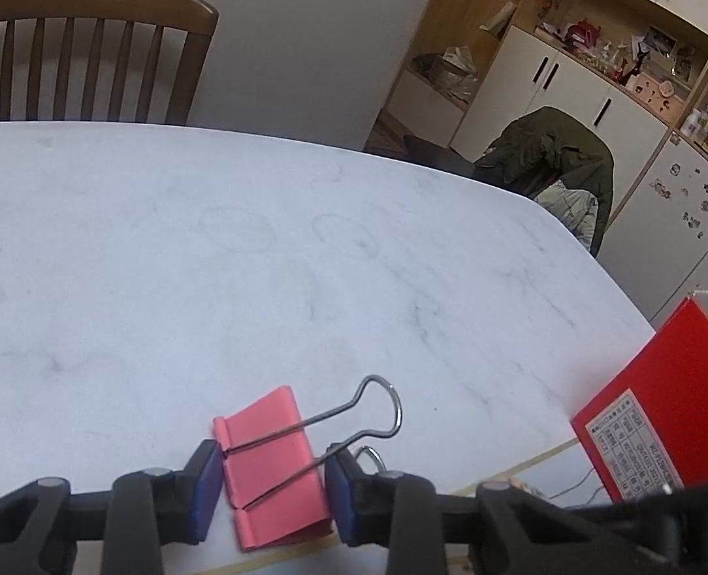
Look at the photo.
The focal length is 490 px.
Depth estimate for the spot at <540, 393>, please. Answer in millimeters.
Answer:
276 millimeters
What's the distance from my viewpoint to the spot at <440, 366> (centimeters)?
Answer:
25.3 centimeters
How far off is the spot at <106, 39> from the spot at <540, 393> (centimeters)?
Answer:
86.1 centimeters
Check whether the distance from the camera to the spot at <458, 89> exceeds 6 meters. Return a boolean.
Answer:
False
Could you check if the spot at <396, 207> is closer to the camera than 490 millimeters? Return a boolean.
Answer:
True
